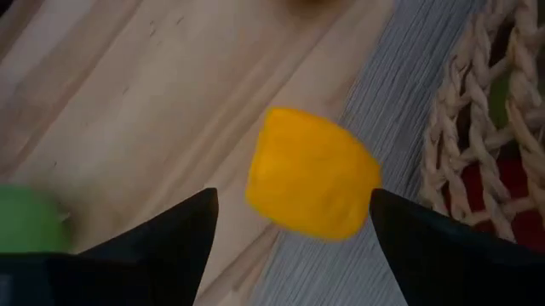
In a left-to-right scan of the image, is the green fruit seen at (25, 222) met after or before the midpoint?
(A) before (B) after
A
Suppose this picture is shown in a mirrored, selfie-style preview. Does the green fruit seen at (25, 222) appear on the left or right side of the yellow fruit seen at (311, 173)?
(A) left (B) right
B
